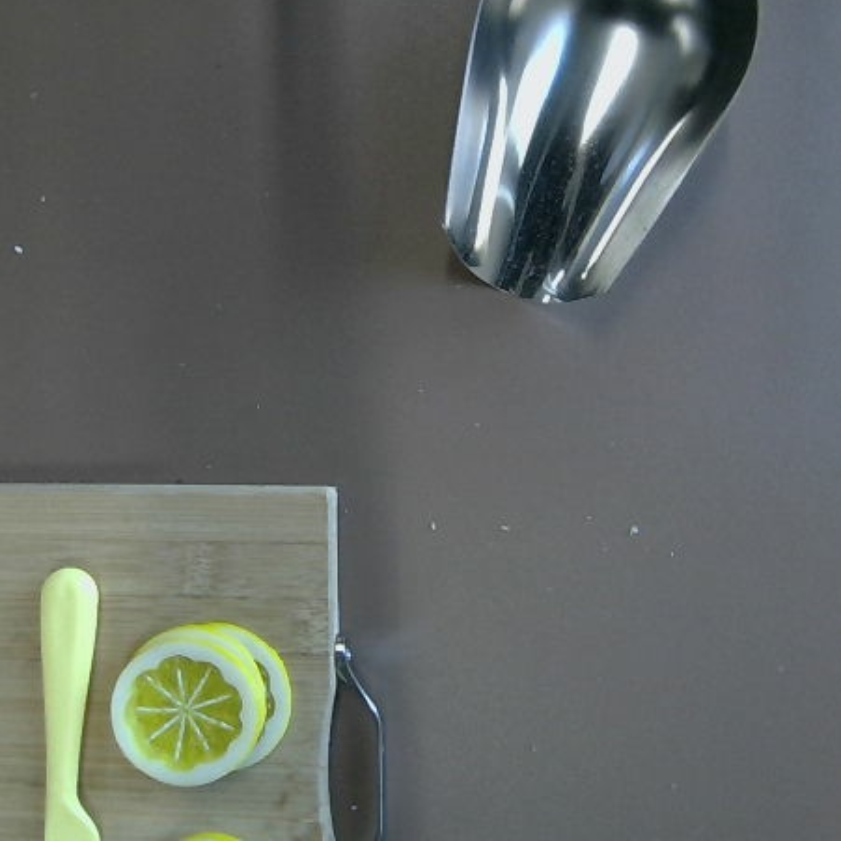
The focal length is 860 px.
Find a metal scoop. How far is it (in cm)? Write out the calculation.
Position in the image: (610, 49)
Edge pixels: (462, 91), (708, 135)
Apparent size = √((708 - 462)² + (135 - 91)²) = 250 px
Actual size ≈ 9.0 cm
Depth = focal length × actual size / apparent size = 860 × 9.0 / 250 = 31.0 cm
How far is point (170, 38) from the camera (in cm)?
35.2
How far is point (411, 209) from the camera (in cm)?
34.9
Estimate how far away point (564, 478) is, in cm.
34.9
